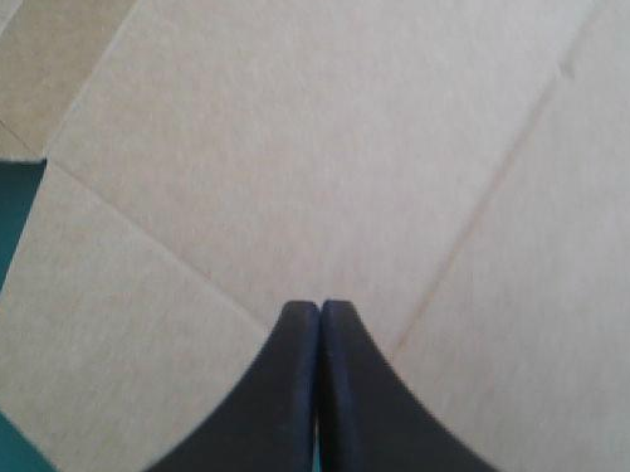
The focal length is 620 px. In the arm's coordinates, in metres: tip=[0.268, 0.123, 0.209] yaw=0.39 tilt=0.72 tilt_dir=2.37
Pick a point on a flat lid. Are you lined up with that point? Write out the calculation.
Flat lid: at (327, 112)
Spot straight below the gripper: (420, 358)
Offset right in the image ≈ -0.035 m
Offset up in the image ≈ 0.101 m
Image right, in the arm's axes = (cos(yaw), sin(yaw)) = (cos(0.39), sin(0.39)) = (0.925, 0.380)
Image up, in the arm's axes = (-sin(yaw), cos(yaw)) = (-0.380, 0.925)
Move = offset right · image right + offset up · image up = -0.035 · (0.925, 0.380) + 0.101 · (-0.380, 0.925) = (-0.071, 0.080) m
Goal = tip + move = (0.268, 0.123) + (-0.071, 0.080) = (0.197, 0.203) m
Length of the move = √((-0.071)² + 0.080²) = 0.107 m
Lined up (within 0.02 m)? 0.107 ≥ 0.02, so no
